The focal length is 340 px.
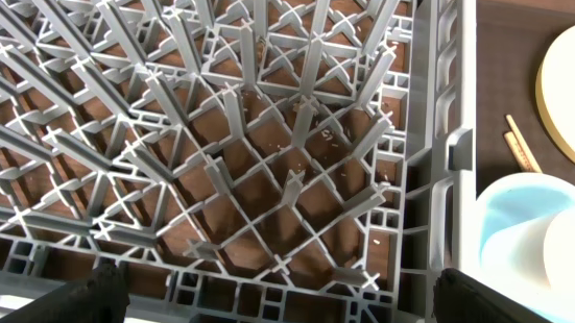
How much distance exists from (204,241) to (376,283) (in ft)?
0.480

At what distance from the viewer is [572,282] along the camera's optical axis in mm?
203

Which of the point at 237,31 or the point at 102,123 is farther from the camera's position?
the point at 237,31

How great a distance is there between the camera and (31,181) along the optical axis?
0.953 feet

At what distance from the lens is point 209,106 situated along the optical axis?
309mm

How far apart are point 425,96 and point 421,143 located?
0.137ft

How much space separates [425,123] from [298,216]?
0.422ft

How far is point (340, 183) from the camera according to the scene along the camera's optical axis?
0.302m

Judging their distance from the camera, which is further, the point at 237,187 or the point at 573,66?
the point at 573,66

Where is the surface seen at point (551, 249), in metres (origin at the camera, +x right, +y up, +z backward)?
(0.162, -0.054, -0.209)

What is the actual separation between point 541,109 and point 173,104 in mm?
340

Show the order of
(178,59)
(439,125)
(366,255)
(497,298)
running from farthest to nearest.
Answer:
(178,59) → (366,255) → (439,125) → (497,298)

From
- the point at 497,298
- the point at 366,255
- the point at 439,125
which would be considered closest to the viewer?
the point at 497,298

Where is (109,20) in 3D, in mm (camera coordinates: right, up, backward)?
(-137, 109, -257)

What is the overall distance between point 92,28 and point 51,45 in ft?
0.133

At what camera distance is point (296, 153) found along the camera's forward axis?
0.306 meters

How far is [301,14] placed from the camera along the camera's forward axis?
0.343m

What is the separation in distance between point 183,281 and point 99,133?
6.03 inches

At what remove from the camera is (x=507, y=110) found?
0.335 meters

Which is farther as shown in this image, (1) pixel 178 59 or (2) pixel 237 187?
(1) pixel 178 59

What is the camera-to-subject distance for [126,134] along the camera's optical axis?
0.990ft

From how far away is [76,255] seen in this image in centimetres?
27.2

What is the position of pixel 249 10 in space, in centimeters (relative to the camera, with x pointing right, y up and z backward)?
(-3.8, 15.3, -34.5)
